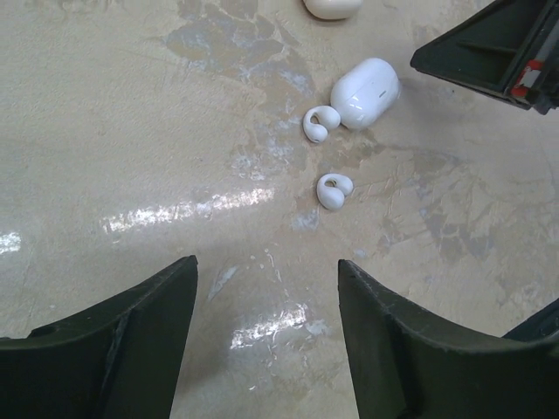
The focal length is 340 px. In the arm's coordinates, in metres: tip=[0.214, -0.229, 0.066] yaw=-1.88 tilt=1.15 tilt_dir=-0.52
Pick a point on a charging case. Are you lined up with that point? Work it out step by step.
Charging case: at (364, 92)
Where the gripper would land if lowered vertically: (229, 277)
Gap right in the picture ≈ 0.084 m
Gap up in the picture ≈ 0.129 m
Picture right, in the arm's axes = (cos(yaw), sin(yaw)) = (cos(-1.88), sin(-1.88)) = (-0.304, -0.953)
Picture up, in the arm's axes = (-sin(yaw), cos(yaw)) = (0.953, -0.304)
Move = gap right × picture right + gap up × picture up = 0.084 × (-0.304, -0.953) + 0.129 × (0.953, -0.304) = (0.097, -0.119) m
New position = tip + move = (0.214, -0.229) + (0.097, -0.119) = (0.311, -0.348) m
Distance to move = √(0.097² + (-0.119)²) = 0.154 m
Lined up (within 0.02 m)? 0.154 ≥ 0.02, so no
